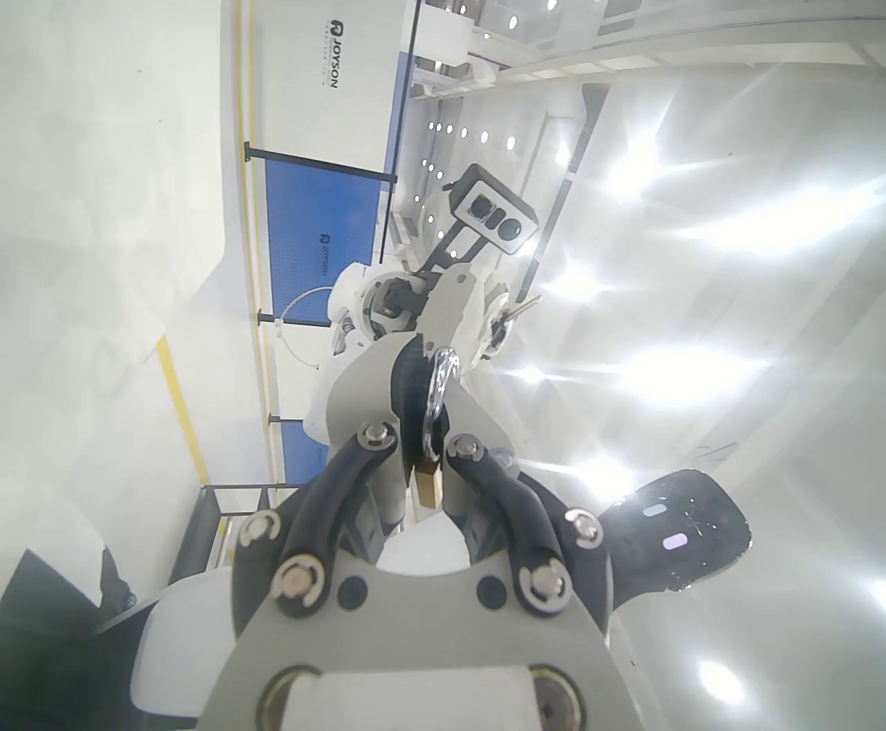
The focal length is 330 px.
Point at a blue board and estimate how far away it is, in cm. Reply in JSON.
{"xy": [321, 214], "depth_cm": 282.1}
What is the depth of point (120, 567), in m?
1.238
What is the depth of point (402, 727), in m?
0.045
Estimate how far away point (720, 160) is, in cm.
242.5
